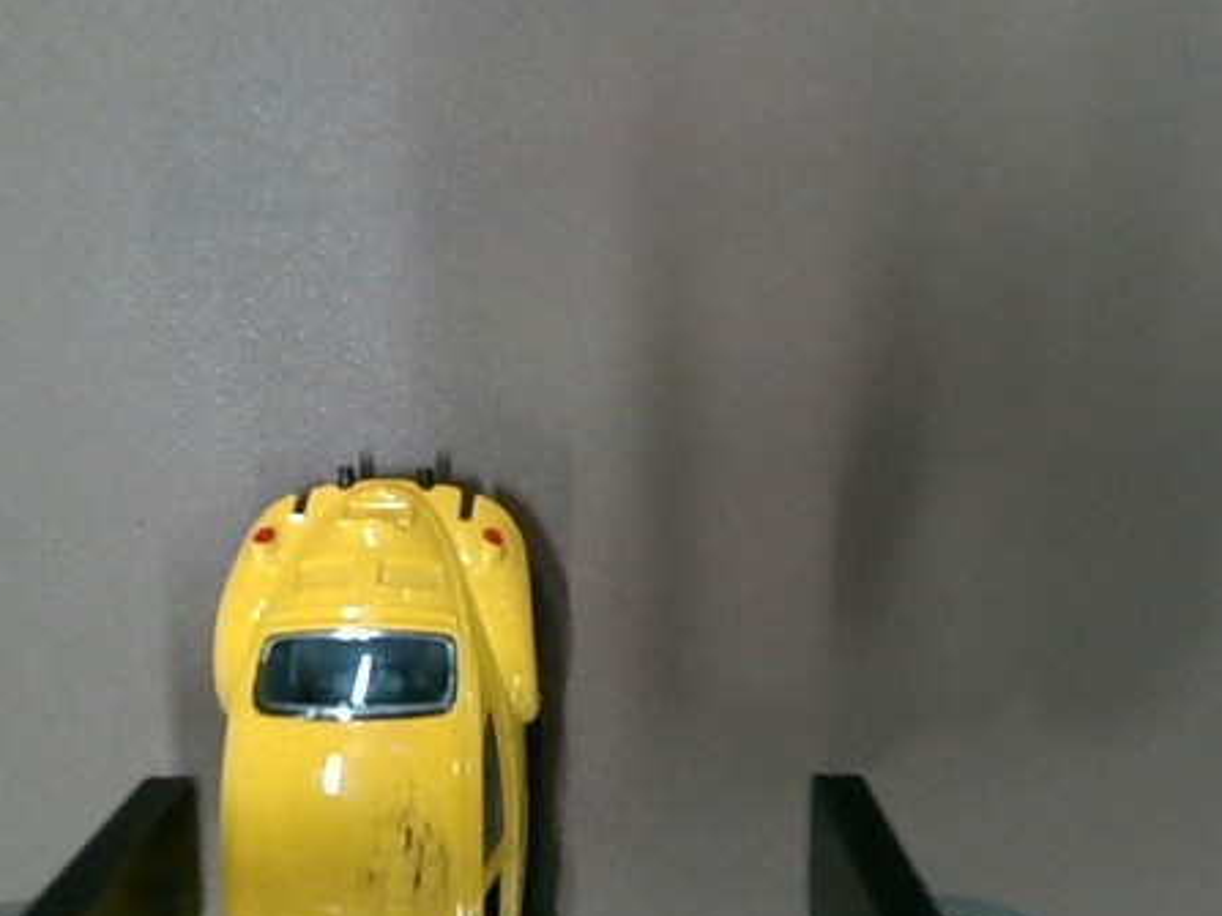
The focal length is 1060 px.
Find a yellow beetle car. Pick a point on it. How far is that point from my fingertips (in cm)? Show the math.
Where the fingertips would meet: at (507, 798), depth ~ 16.4 cm
Yellow beetle car: at (375, 632), depth ~ 13.7 cm
Ahead = object depth - fingertip depth = 13.7 - 16.4 = -2.7 cm
Right of the fingertips ~ -1.5 cm
Down from the fingertips ~ -3.2 cm
Total distance = sqrt(ahead**2 + right**2 + down**2) = sqrt((-2.7)**2 + (-1.5)**2 + (-3.2)**2) = 4.4 cm
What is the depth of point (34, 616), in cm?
17.0
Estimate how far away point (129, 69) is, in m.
0.160
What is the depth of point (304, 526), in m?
0.150
